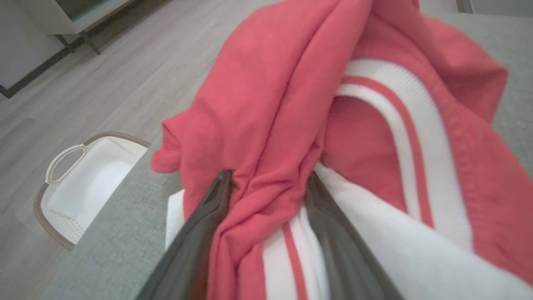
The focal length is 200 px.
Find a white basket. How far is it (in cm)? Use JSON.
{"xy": [91, 175], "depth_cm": 50.2}
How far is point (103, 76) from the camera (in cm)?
100.1
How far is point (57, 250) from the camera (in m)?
0.50
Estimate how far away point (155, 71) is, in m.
0.94
